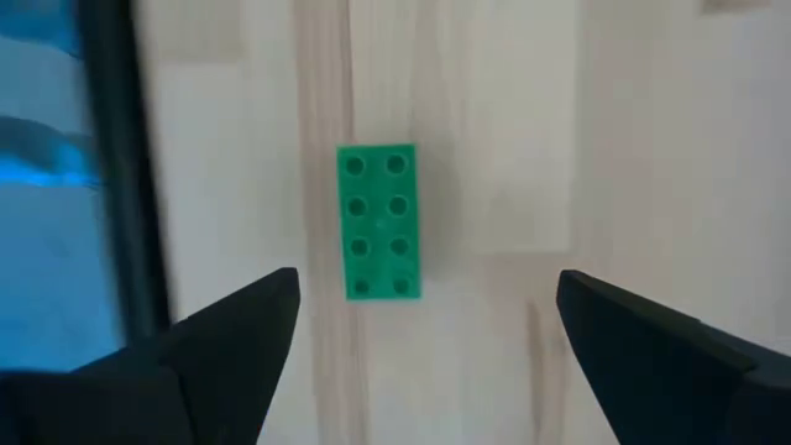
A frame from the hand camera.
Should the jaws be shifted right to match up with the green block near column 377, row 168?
no
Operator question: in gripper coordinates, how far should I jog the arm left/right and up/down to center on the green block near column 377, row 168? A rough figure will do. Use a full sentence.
The in-plane displacement from the gripper axis to the green block near column 377, row 168 amounts to 2 centimetres left and 2 centimetres up.
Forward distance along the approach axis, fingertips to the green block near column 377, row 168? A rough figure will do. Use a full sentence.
Along the gripper's pointing direction, the green block near column 377, row 168 lies ahead of the fingertips by 5 centimetres.
